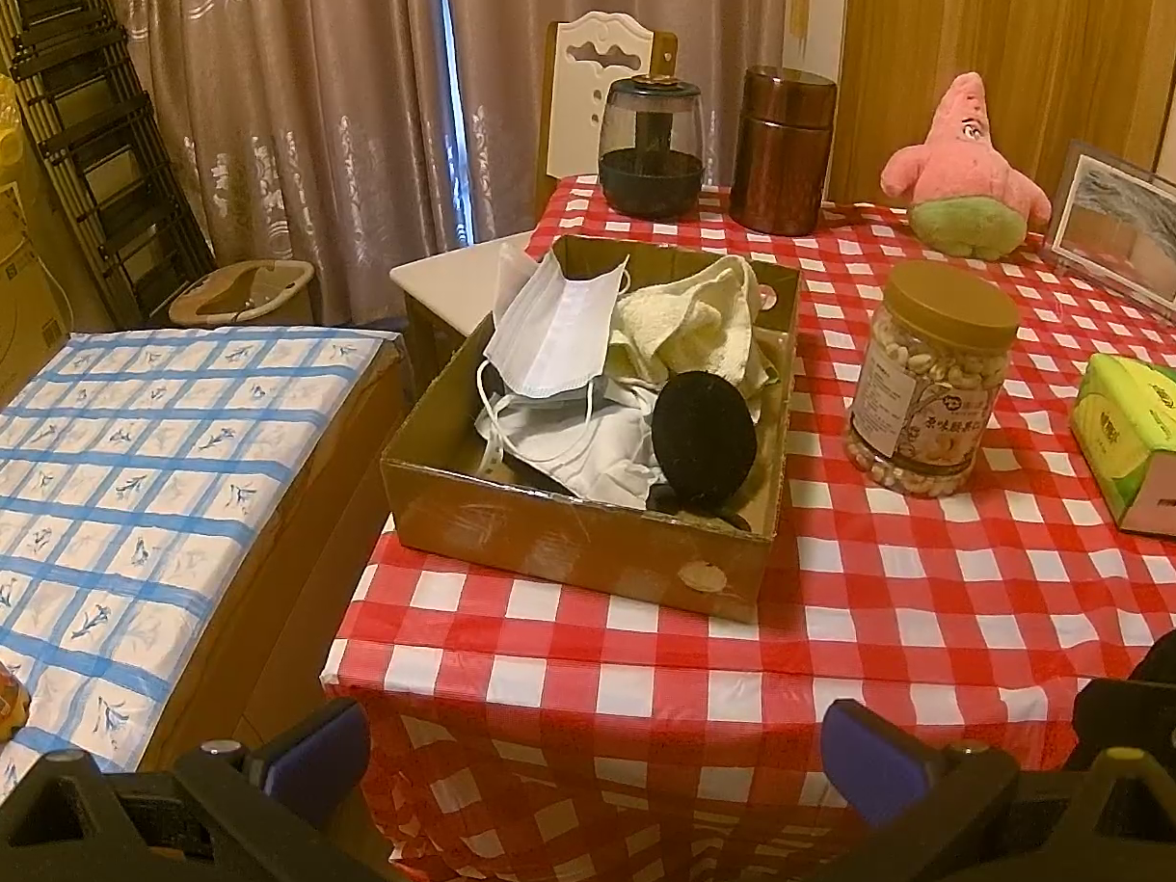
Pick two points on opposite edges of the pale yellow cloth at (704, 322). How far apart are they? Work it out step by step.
Actual span ≈ 9.5 cm
Opposite edges: (617, 302), (753, 334)
Span in pixels = √((753 - 617)² + (334 - 302)²) = 140 px
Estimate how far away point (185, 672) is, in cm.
69.1
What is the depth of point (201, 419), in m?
0.987
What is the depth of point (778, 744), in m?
0.338
